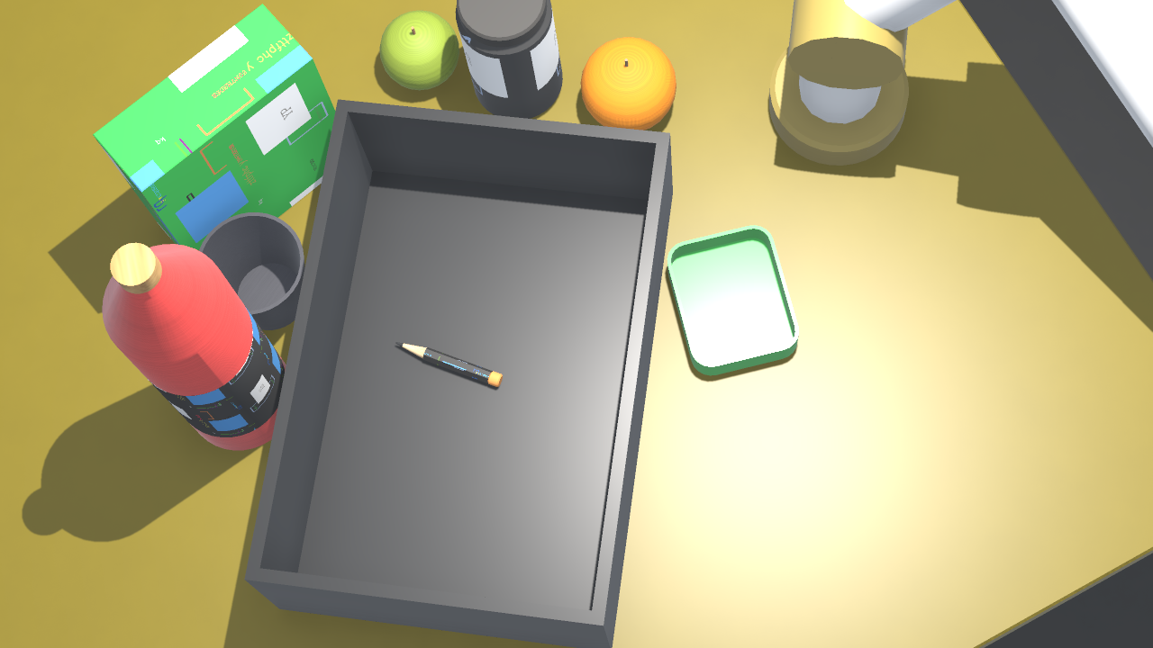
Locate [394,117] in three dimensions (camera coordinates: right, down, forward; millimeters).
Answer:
(-141, -160, 1496)

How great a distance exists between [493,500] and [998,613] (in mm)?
396

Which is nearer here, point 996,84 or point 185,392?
point 185,392

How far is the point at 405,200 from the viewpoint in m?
1.598

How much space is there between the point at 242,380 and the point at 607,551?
0.295 metres

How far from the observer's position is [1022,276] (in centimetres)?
154.6

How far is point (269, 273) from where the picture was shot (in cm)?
158.5

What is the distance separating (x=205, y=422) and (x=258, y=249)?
0.560 feet

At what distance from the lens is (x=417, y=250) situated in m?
1.584

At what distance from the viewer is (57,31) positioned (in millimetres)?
1673

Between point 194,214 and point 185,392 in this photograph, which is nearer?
point 185,392

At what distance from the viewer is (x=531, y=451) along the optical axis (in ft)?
4.998

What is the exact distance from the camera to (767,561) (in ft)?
4.878

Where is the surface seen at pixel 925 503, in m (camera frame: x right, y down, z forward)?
(0.269, 0.139, 1.493)

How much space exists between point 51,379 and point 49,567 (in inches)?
6.12

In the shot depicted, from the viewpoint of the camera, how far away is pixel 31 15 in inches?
66.13
